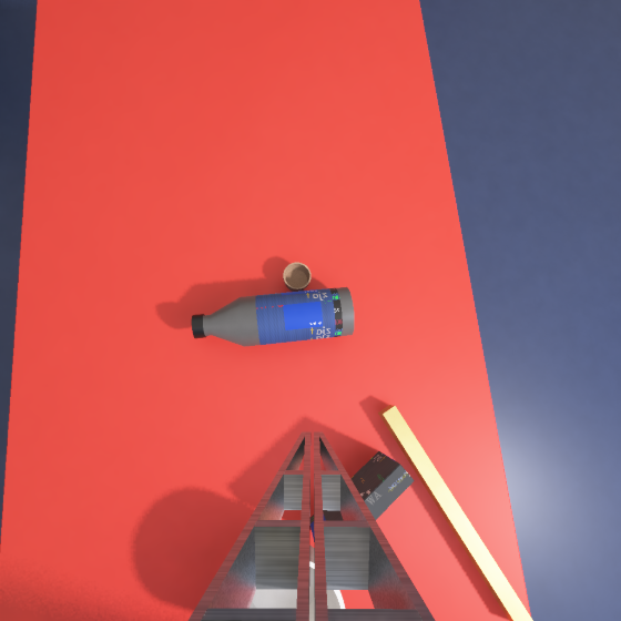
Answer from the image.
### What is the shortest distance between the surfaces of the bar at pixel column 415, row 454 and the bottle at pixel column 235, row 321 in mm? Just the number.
104

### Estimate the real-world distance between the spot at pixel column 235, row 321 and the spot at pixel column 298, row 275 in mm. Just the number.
121

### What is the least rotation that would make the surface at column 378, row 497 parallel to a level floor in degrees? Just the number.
1

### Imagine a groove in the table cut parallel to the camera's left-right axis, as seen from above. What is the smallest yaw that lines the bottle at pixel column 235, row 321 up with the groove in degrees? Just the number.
7

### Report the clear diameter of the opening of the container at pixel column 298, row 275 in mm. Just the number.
33

